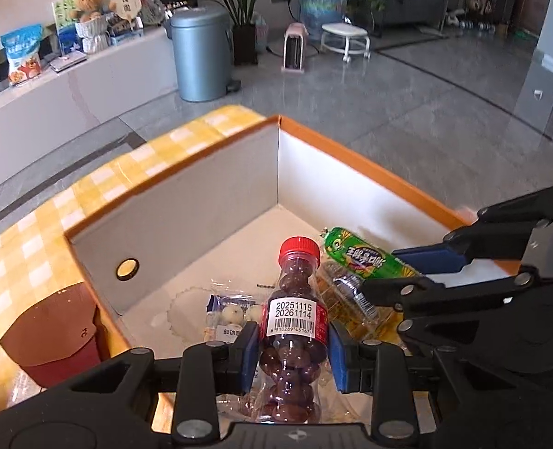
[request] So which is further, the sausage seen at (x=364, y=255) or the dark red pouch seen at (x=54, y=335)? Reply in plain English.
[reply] The dark red pouch is farther.
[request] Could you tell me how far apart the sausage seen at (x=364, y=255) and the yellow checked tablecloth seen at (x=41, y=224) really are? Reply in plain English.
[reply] Around 37.6 cm, point to point.
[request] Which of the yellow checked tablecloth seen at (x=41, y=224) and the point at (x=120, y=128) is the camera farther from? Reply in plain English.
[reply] My answer is the point at (x=120, y=128).
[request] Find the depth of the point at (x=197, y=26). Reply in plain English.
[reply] It's roughly 115.4 cm from the lens.
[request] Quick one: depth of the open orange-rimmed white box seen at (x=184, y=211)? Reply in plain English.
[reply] I'd estimate 27.5 cm.
